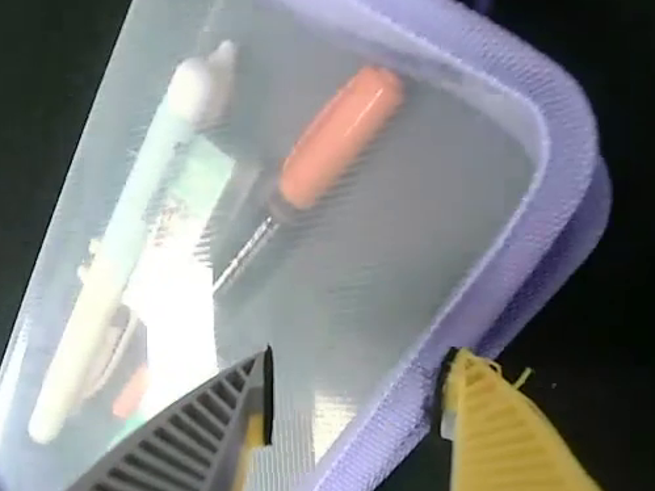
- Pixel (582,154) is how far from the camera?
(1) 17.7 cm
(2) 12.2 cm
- 2
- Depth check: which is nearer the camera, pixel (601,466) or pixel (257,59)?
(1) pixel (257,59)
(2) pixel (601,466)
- 2
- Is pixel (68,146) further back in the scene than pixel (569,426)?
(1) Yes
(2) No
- 1
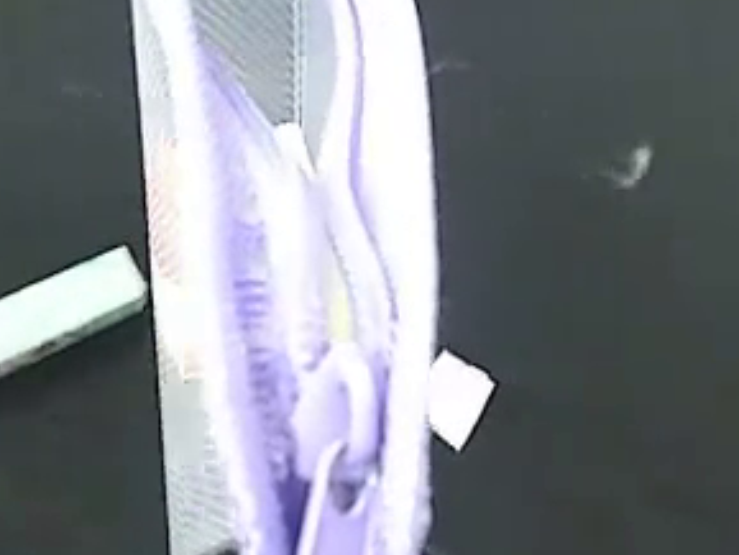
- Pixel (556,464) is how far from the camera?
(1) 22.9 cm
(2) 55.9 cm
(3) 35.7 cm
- 3
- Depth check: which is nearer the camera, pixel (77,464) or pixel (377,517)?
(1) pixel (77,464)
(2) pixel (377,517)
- 2
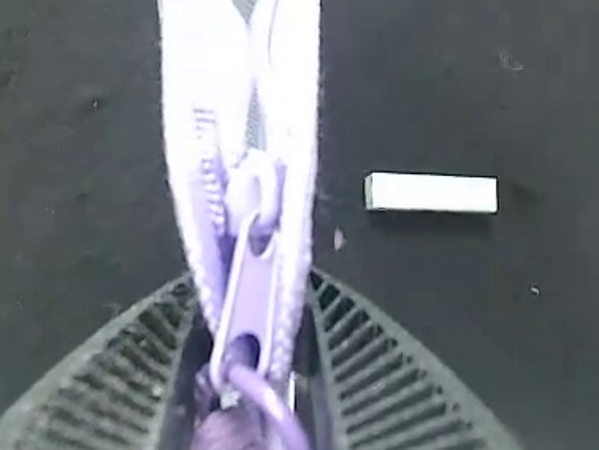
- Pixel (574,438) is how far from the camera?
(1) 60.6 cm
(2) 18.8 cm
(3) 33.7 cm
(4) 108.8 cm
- 3
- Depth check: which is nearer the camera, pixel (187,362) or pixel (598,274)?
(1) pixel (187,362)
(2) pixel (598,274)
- 1
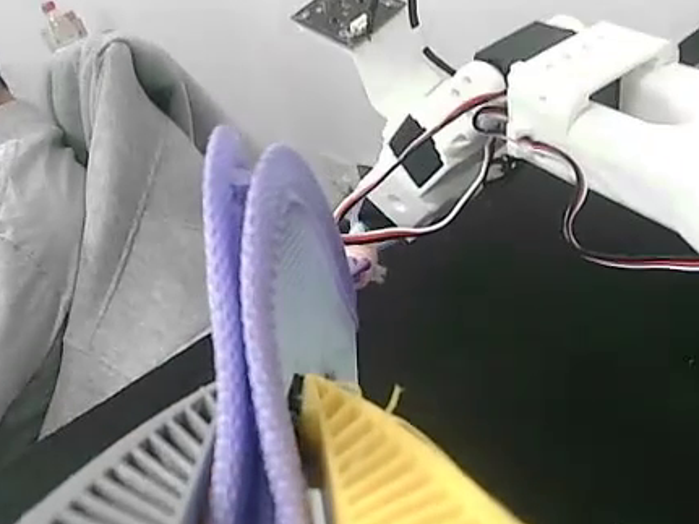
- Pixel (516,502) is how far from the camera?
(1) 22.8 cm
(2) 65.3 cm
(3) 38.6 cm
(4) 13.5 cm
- 3
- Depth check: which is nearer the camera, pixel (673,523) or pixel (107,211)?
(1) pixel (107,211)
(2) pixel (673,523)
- 2
